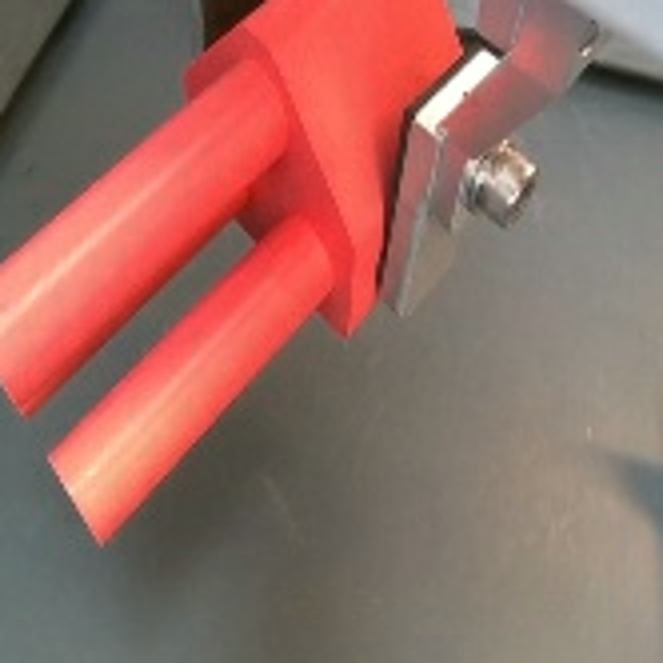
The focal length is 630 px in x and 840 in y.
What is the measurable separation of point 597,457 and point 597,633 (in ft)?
0.135

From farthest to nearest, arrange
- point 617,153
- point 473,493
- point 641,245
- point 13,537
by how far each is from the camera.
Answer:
point 617,153, point 641,245, point 473,493, point 13,537

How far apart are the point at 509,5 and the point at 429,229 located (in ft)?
0.112

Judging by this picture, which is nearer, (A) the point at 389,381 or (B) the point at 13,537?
(B) the point at 13,537

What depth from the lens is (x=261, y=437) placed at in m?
0.191

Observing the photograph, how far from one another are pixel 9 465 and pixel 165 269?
100 mm

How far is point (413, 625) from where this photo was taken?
172 millimetres

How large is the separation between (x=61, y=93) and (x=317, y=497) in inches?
6.51

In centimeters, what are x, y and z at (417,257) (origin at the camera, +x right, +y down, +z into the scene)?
(1.7, -1.1, 12.7)

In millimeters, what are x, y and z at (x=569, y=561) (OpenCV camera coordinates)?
(67, 49, 185)

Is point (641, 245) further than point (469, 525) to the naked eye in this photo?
Yes

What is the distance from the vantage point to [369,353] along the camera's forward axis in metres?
0.208

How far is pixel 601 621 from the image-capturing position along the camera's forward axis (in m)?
0.178

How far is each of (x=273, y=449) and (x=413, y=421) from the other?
1.74 inches

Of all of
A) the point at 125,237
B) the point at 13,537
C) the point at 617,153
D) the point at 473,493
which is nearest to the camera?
the point at 125,237

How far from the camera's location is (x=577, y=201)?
24.8 cm

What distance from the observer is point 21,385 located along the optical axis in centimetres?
9.9

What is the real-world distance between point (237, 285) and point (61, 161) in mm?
142

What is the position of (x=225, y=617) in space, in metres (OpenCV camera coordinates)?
(-0.028, 0.057, 0.167)

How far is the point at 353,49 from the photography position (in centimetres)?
12.3

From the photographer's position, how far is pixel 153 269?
10.9 centimetres

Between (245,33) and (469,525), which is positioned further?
(469,525)

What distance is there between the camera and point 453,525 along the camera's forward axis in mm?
186
